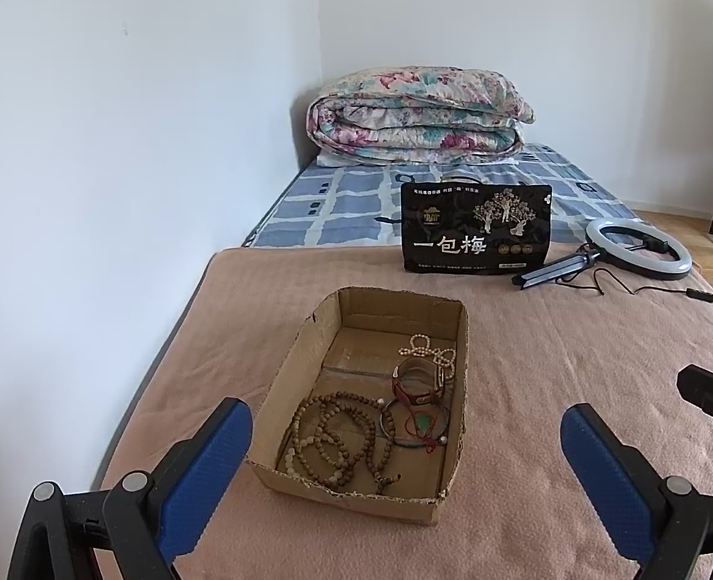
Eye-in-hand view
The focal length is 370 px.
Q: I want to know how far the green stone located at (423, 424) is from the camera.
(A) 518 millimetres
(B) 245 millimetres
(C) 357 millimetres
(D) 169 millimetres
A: (C) 357 millimetres
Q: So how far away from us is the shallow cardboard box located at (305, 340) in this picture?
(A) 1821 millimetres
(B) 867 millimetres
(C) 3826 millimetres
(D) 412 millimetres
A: (D) 412 millimetres
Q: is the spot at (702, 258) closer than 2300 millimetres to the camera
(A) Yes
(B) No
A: (A) Yes
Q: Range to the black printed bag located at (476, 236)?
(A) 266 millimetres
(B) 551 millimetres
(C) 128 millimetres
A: (B) 551 millimetres
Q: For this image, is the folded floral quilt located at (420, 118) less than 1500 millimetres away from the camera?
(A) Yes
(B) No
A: (A) Yes
